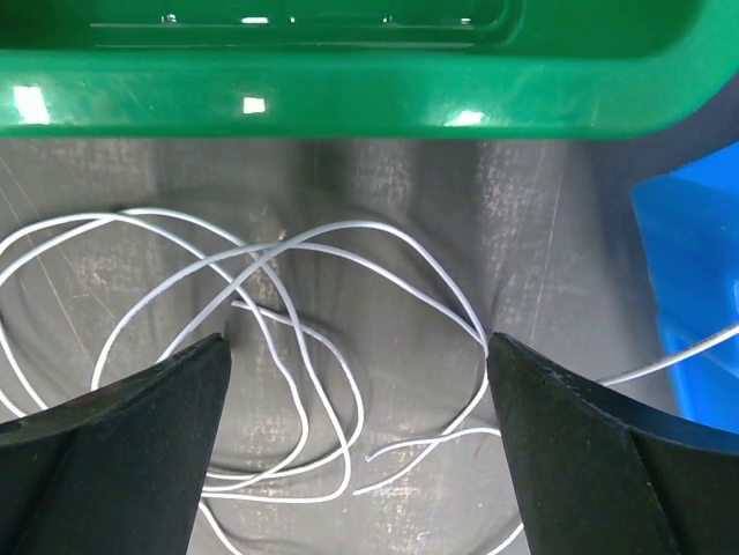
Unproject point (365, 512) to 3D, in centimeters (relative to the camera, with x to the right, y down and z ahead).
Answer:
(-0.2, 9.7, 18.9)

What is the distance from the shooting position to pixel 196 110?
0.210 ft

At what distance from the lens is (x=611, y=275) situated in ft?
0.49

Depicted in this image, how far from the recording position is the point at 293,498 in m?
0.18

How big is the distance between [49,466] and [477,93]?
8.1 cm

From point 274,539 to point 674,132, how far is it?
21.1cm

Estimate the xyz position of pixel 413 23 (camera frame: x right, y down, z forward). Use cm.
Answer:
(1.1, -6.5, 11.4)

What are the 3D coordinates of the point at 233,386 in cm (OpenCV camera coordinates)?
(-4.8, 3.7, 15.9)

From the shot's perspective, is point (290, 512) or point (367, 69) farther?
point (290, 512)

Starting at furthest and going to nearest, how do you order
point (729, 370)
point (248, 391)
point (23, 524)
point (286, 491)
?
point (286, 491)
point (248, 391)
point (729, 370)
point (23, 524)

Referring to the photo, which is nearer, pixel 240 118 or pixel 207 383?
pixel 240 118

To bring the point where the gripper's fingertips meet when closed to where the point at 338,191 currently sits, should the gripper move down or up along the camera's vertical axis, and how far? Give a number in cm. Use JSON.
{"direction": "up", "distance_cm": 4.6}

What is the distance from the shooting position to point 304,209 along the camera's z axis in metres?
0.13

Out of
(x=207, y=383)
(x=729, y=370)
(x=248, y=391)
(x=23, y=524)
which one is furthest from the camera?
(x=248, y=391)

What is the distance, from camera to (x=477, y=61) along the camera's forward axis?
0.07 metres

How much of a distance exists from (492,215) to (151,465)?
0.11 meters

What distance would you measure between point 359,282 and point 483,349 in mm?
51

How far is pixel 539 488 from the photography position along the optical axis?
0.347 feet

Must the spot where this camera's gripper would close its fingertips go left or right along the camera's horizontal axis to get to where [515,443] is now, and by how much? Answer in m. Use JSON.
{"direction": "right", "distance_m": 0.043}

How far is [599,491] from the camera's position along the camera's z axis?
0.260ft

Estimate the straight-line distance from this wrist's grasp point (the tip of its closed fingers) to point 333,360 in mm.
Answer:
13

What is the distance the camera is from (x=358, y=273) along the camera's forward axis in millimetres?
144

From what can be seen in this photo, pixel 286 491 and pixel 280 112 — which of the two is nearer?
pixel 280 112

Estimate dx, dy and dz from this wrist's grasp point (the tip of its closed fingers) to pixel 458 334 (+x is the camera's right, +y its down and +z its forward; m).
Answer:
(0.034, -0.002, 0.006)

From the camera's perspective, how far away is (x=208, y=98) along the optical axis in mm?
64

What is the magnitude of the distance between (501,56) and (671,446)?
0.197 feet

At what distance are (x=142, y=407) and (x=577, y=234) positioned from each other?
5.09 inches
